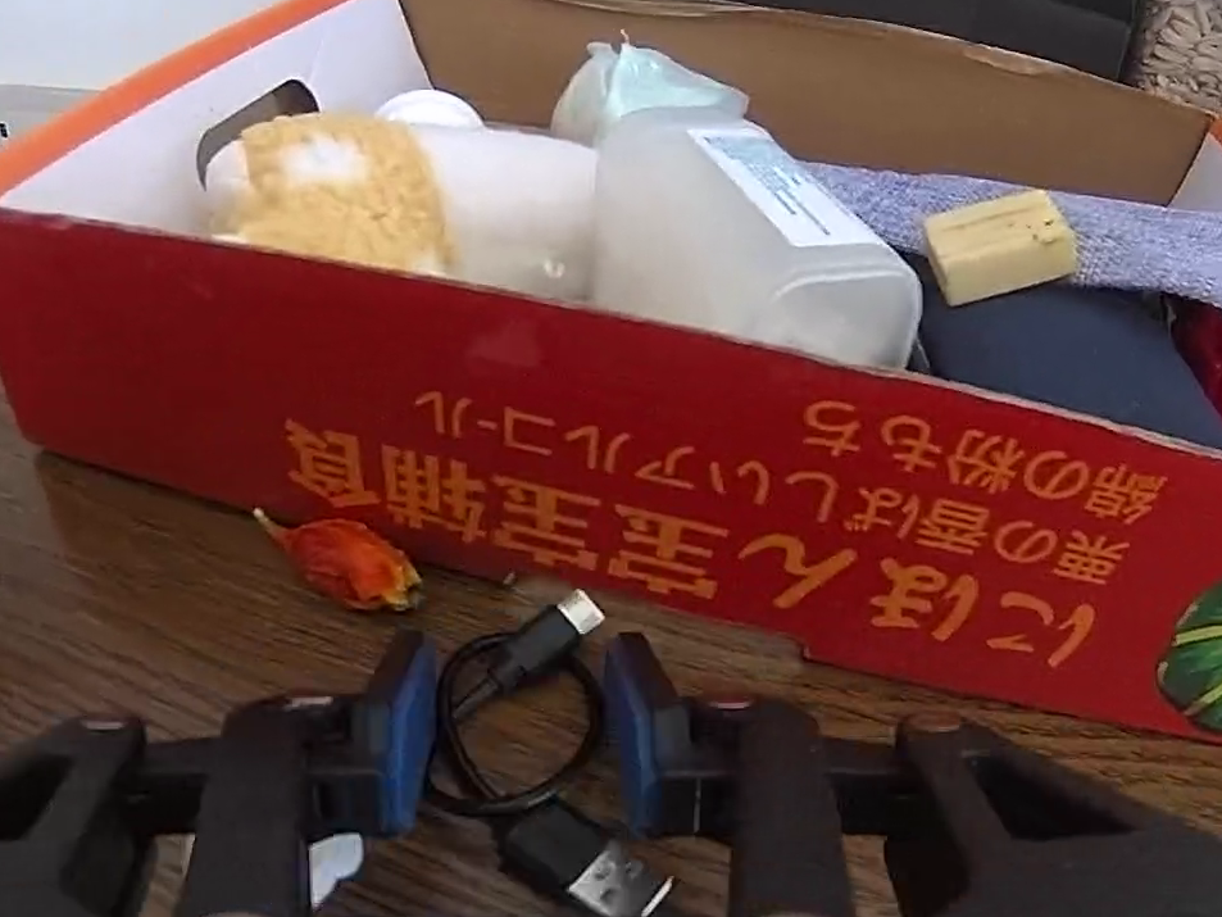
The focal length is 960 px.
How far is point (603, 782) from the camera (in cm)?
15.9
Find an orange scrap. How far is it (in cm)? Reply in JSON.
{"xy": [353, 566], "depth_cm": 18.5}
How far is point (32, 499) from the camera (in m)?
0.215
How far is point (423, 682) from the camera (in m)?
0.120
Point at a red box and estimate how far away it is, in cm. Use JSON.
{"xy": [648, 482], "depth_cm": 16.0}
